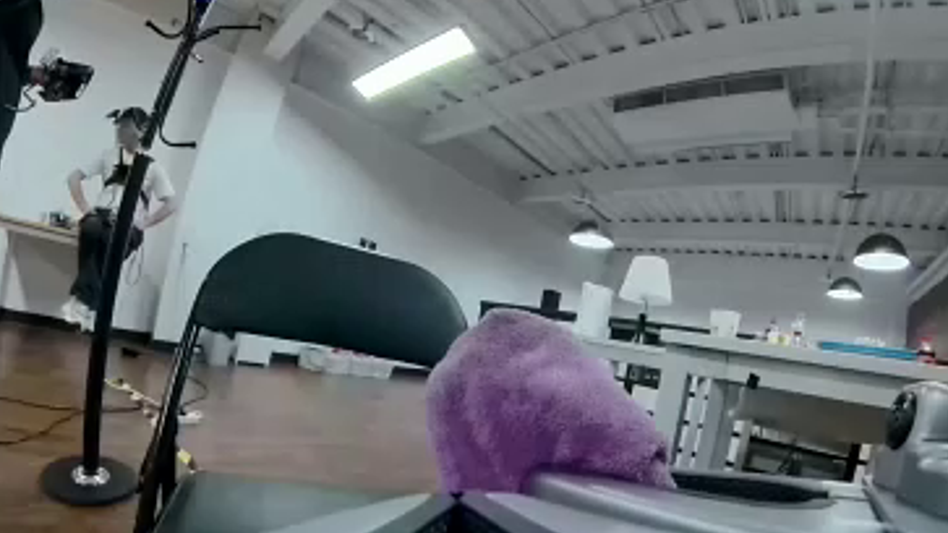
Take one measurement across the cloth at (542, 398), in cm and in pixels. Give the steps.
True size ≈ 7.2 cm
Endpoints: (425, 403), (626, 396)
Size in pixels = √((626 − 425)² + (403 − 396)²) = 201 px
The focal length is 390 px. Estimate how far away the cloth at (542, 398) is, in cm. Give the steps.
Distance = focal length × true size ÷ size in pixels = 390 × 7.2 ÷ 201 = 14.0 cm
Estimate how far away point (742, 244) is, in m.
4.53
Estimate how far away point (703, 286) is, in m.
4.84
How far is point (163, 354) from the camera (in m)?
2.60
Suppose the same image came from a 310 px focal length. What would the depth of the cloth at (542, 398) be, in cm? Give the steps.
Distance = focal length × true size ÷ size in pixels = 310 × 7.2 ÷ 201 = 11.1 cm
